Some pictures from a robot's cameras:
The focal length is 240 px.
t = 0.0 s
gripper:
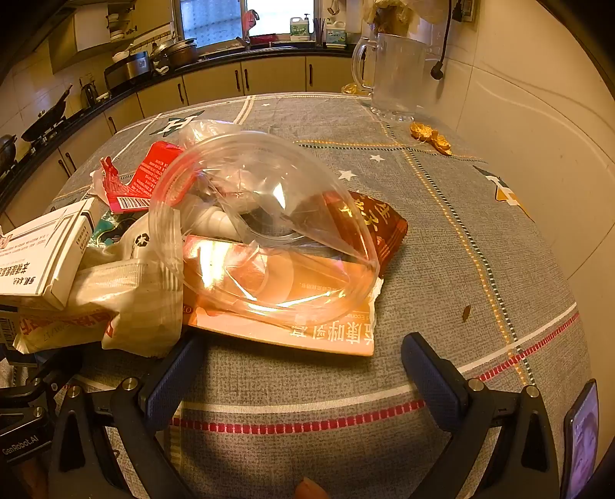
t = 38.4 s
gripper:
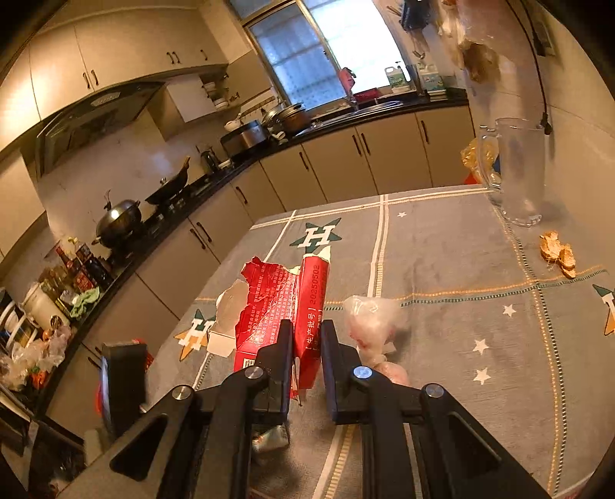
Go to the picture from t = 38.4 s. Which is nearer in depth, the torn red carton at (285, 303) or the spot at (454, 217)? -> torn red carton at (285, 303)
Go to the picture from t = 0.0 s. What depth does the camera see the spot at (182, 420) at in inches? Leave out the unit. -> 3.4
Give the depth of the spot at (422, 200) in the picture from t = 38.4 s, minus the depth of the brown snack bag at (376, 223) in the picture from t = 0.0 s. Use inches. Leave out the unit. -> 10.4
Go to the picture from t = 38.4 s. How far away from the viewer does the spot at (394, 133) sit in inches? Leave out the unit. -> 44.1
